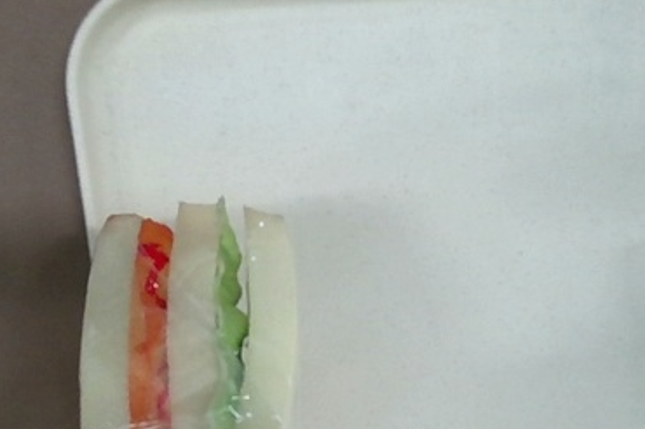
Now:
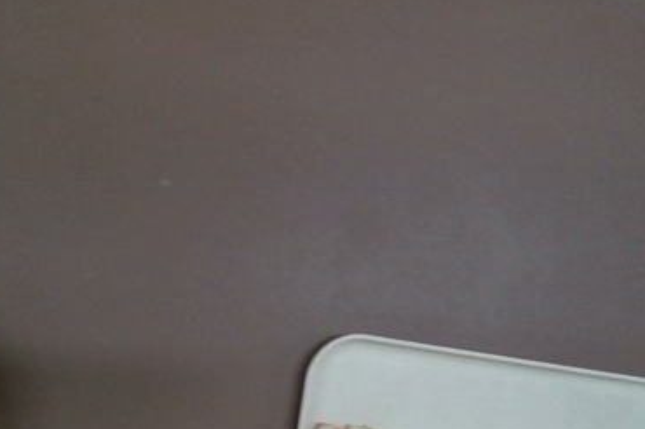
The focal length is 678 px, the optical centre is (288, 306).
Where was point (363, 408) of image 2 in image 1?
[207, 136]
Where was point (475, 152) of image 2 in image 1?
out of view
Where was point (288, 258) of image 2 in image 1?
out of view
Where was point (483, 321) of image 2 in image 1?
out of view
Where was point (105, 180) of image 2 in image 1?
out of view
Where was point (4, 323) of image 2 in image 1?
out of view
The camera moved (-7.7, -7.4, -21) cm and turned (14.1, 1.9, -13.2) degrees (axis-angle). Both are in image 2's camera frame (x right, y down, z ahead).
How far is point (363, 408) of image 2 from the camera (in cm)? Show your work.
Match in image 1: (207, 136)
Lens distortion: small
Without the rotation = (207, 136) rotated by (-14.1, -1.9, 13.2) degrees = (208, 289)
Parallax in x = 208 - 363 = -155 px
Pixels from centre = 208 - 288 = -80 px
Depth = (focal length * move right - pixels from centre * move ahead) / parallax = (678 * (-7.7) - (-80) * (-21)) / (-155) = (-5220.6 - 1680) / (-155) = -6900.6 / (-155) = 44.5 cm
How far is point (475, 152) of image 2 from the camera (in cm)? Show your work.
Match in image 1: out of view, so can't triangulate
Depth ~ 45.2 cm
